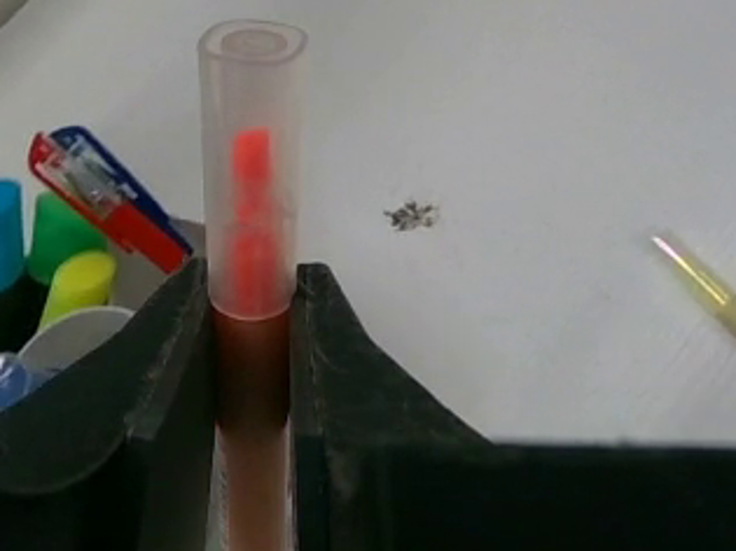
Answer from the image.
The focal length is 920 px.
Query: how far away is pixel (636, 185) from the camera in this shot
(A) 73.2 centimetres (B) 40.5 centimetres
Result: (B) 40.5 centimetres
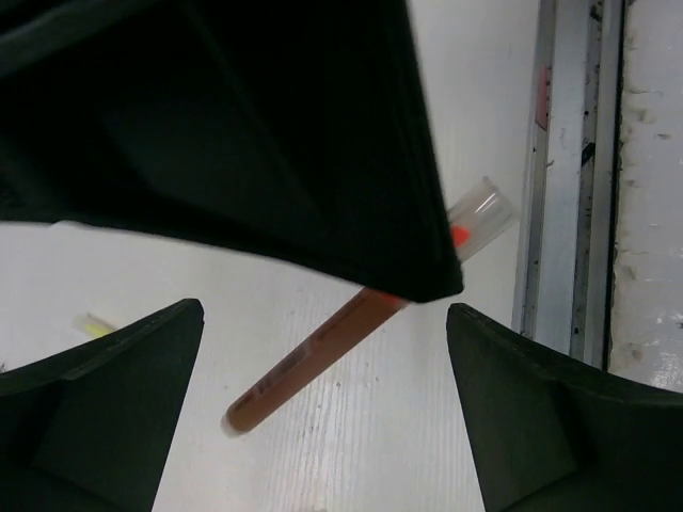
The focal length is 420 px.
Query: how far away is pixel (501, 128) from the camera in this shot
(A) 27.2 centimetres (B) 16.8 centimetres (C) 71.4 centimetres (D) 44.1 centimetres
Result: (A) 27.2 centimetres
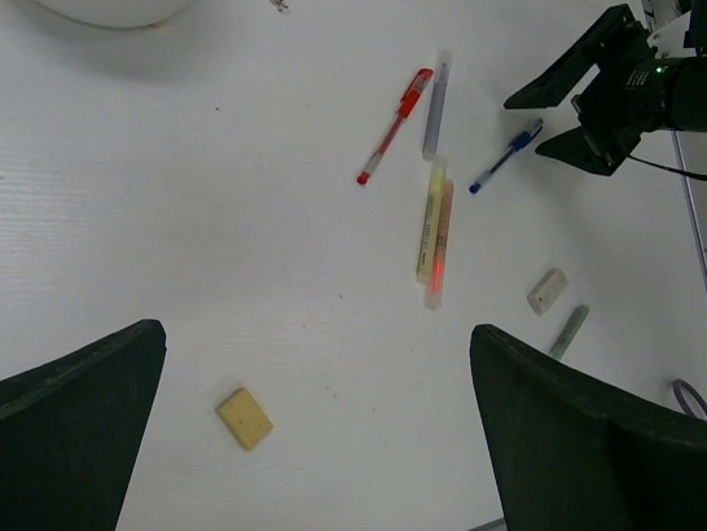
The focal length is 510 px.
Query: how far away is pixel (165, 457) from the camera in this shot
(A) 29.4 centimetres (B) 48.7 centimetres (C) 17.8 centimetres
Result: (A) 29.4 centimetres
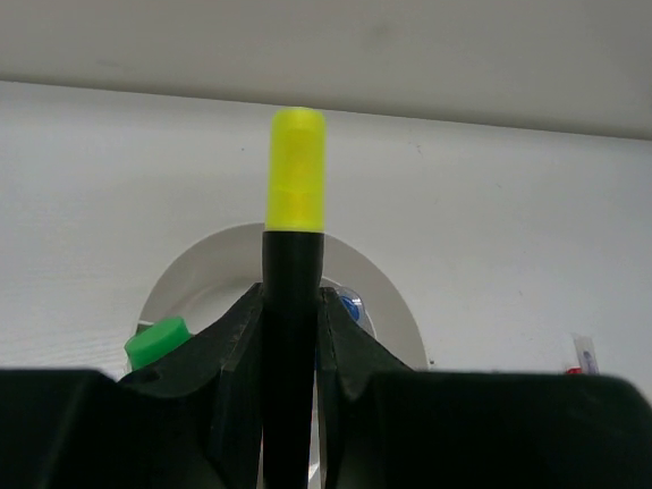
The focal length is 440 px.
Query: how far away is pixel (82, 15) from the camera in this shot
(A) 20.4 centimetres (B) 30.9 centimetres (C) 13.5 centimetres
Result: (B) 30.9 centimetres
